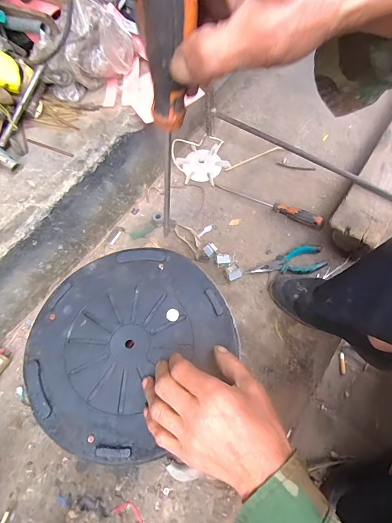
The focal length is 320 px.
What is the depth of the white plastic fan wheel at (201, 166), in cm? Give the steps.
Edges: (178, 168), (219, 145)
Actual size parallel to the image plane ~ 11.3 cm
Apparent size = sqrt((219 - 178)**2 + (168 - 145)**2) = 47 px
Depth = focal length * actual size / apparent size = 320 * 11.3 / 47 = 76.9 cm
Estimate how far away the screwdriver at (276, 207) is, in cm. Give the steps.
Edges: (214, 184), (323, 225)
Actual size parallel to the image plane ~ 25.5 cm
Apparent size = sqrt((323 - 214)**2 + (225 - 184)**2) = 116 px
Depth = focal length * actual size / apparent size = 320 * 25.5 / 116 = 70.3 cm
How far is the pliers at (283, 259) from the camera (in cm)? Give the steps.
Edges: (246, 273), (327, 262)
Actual size parallel to the image plane ~ 16.5 cm
Apparent size = sqrt((327 - 246)**2 + (273 - 262)**2) = 82 px
Depth = focal length * actual size / apparent size = 320 * 16.5 / 82 = 64.4 cm
